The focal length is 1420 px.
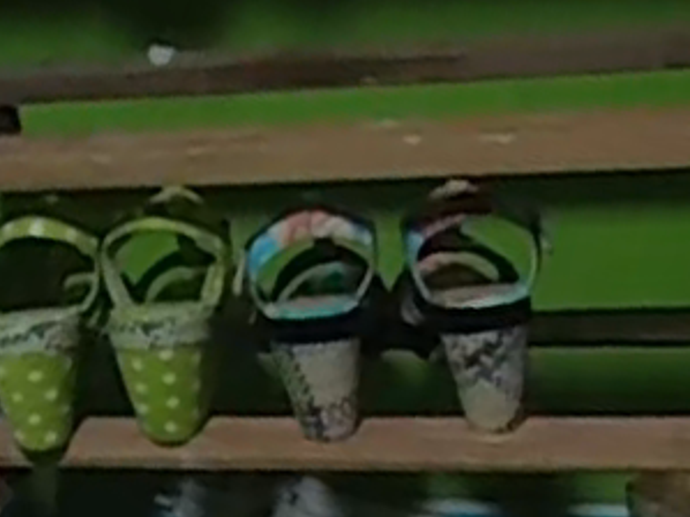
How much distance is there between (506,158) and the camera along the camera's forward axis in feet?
2.63

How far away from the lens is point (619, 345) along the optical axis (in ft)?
3.36

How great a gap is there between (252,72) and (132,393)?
0.23 meters

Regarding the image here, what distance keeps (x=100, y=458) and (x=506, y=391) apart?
262 millimetres

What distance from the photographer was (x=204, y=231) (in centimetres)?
87.2

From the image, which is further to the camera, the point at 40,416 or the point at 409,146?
the point at 40,416

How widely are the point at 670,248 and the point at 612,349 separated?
0.565ft

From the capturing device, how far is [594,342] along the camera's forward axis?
1020mm

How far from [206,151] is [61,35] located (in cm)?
29.6

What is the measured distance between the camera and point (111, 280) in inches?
34.45

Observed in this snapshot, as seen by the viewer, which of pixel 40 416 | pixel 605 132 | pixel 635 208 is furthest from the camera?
pixel 635 208

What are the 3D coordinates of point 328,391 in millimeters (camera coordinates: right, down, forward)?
(-10, 80, 858)

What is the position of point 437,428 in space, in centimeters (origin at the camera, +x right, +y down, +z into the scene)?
(5.6, 10.3, 87.5)

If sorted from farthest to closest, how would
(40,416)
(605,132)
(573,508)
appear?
(573,508) → (40,416) → (605,132)

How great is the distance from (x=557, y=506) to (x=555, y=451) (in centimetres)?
37.2

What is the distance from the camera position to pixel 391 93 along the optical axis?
966 millimetres

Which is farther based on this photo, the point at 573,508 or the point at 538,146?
the point at 573,508

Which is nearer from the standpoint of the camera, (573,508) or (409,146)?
(409,146)

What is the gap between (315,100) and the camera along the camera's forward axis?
96.7cm

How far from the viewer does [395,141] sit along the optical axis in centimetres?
79.4

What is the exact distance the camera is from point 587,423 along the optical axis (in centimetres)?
86.4

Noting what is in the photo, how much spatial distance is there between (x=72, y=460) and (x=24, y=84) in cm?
27.7

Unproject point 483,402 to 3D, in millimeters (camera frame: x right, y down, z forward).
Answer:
(83, 86, 860)
